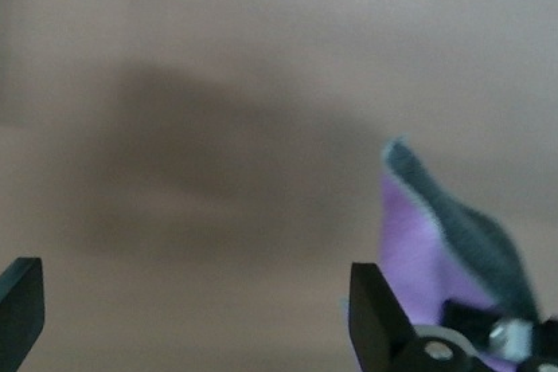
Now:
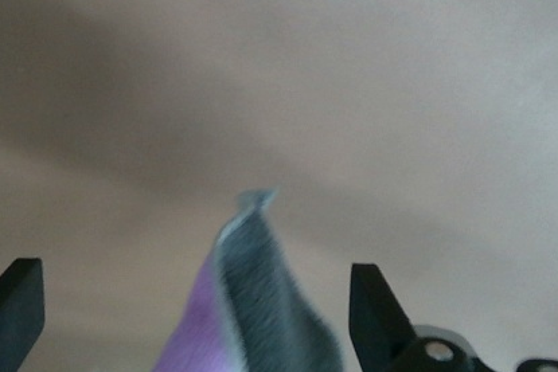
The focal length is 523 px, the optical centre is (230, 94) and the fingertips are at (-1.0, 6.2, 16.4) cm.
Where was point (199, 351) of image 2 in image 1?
[402, 216]
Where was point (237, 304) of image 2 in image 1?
[413, 184]
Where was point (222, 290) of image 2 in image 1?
[399, 179]
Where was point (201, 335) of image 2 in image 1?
[398, 208]
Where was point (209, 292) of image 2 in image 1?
[391, 184]
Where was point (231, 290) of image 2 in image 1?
[406, 179]
